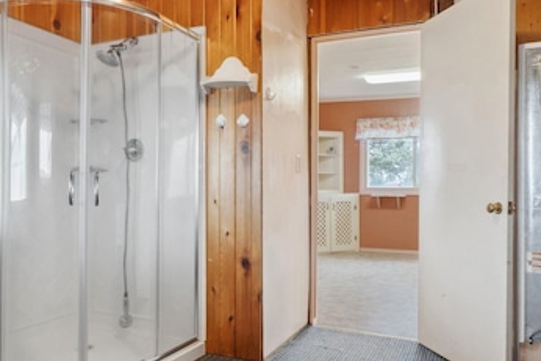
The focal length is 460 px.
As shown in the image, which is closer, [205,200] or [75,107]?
[75,107]

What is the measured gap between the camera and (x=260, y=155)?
256 centimetres

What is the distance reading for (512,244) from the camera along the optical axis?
2161 millimetres

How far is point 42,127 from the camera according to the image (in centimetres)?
230

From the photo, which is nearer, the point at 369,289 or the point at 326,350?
the point at 326,350

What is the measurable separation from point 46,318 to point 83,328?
290mm

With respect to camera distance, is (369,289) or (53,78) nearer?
(53,78)

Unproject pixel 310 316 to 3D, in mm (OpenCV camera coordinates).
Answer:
(278, 961, 3208)

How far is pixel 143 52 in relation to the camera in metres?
2.54

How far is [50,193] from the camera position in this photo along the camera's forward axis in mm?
2307

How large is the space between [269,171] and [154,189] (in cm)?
66

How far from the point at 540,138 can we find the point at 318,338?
1.72 meters

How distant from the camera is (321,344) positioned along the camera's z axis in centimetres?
281

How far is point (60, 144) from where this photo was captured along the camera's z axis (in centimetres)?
228

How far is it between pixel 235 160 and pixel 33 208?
108 cm

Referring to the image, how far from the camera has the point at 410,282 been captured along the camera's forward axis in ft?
15.2

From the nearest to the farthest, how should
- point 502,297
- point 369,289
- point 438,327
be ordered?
1. point 502,297
2. point 438,327
3. point 369,289

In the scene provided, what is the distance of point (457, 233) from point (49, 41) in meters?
2.32

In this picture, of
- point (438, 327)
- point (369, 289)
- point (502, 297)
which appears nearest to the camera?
point (502, 297)

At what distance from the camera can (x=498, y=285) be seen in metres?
2.16

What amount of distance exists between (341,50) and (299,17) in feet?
5.03

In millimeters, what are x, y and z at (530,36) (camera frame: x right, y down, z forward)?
(1421, -783, 2559)

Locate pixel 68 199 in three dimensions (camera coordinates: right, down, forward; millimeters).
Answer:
(-1001, 95, 2249)
